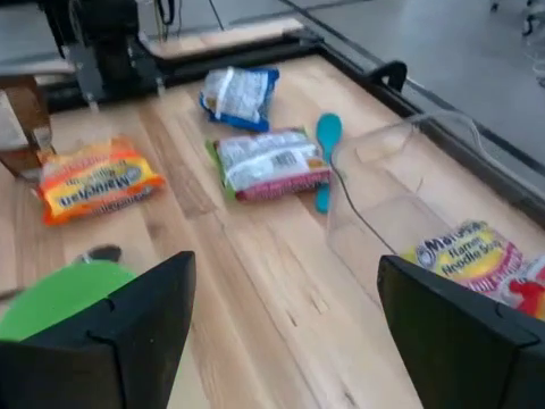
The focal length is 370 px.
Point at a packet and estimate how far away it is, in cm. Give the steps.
Position in the image: (101, 177)
Edges: (40, 194), (148, 164)
Size in the image = sqrt((148 - 40)^2 + (194 - 164)^2) = 112 px
Physical size ≈ 12.0 cm
Depth = focal length * physical size / size in the image = 370 * 12.0 / 112 = 39.6 cm
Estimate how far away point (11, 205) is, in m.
0.434
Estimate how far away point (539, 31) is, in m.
2.945
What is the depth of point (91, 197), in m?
0.406
